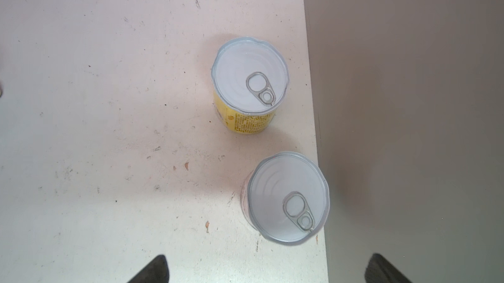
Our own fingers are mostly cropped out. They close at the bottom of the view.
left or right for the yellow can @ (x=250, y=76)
left

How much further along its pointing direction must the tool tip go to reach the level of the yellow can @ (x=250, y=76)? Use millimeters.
roughly 143mm

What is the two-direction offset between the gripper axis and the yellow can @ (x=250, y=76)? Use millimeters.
left by 12mm and up by 55mm

